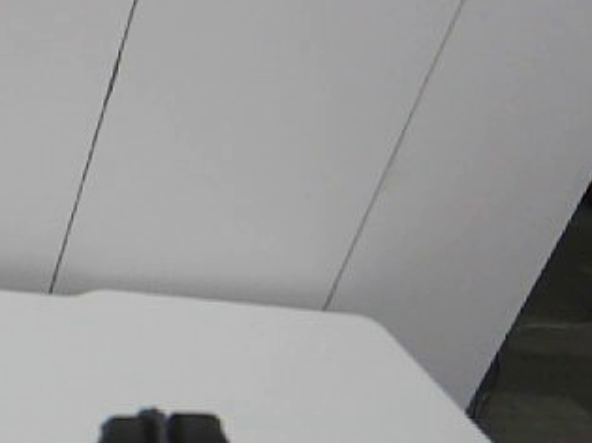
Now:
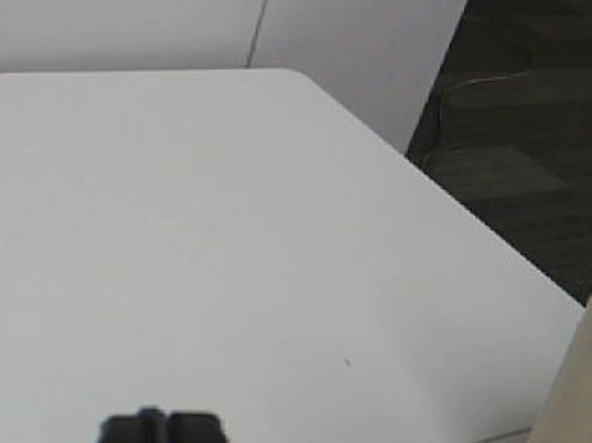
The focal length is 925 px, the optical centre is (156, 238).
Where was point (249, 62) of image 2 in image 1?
[327, 306]
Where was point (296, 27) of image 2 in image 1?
[375, 277]
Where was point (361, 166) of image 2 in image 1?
[432, 428]
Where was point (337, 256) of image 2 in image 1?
out of view
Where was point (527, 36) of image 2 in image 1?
[589, 288]
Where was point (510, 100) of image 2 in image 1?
[569, 351]
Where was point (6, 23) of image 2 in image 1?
[112, 245]
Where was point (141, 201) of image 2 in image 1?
hidden
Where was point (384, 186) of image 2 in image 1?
out of view
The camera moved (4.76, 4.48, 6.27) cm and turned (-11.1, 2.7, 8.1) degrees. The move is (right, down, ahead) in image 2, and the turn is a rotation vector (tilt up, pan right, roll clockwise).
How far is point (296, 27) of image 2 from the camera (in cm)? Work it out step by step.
Same point in image 1: (375, 277)
Lens distortion: small
Without the rotation = (375, 277) rotated by (11.1, -2.7, -8.1) degrees = (323, 69)
Shift in y = 69 − 27 = 42 px
Pixels from centre = 69 − 238 = -169 px
Depth = (focal length × move down − pixels from centre × move ahead) ÷ shift = (925 × 4.48 − (-169) × 6.27) ÷ 42 = (4144 − (-1059.63)) ÷ 42 = 5203.63 ÷ 42 = 123.9 cm
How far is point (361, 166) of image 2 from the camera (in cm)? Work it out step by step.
Same point in image 1: (432, 428)
Lens distortion: small
Without the rotation = (432, 428) rotated by (11.1, -2.7, -8.1) degrees = (392, 209)
Shift in y = 209 − 166 = 43 px
Pixels from centre = 209 − 238 = -29 px
Depth = (focal length × move down − pixels from centre × move ahead) ÷ shift = (925 × 4.48 − (-29) × 6.27) ÷ 43 = (4144 − (-181.83)) ÷ 43 = 4325.83 ÷ 43 = 100.6 cm
